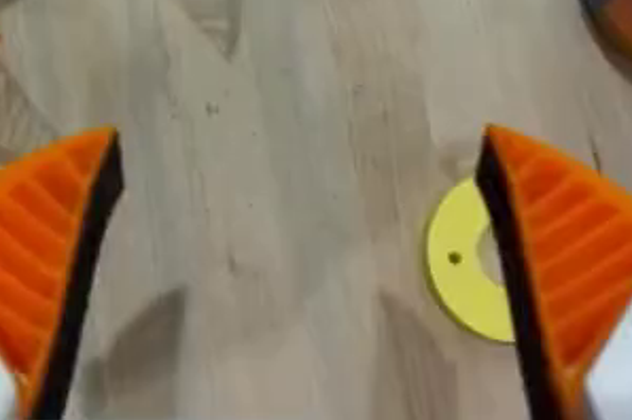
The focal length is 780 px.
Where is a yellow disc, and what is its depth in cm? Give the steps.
Location: (469, 293)
Edges: (447, 194), (478, 333)
Apparent size = √((478 - 447)² + (333 - 194)²) = 142 px
Real size ≈ 7.1 cm
Distance = focal length · real size / apparent size = 780 · 7.1 / 142 = 39.0 cm
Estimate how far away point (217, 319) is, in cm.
39.3
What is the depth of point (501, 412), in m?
0.390
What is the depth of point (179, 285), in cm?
39.6
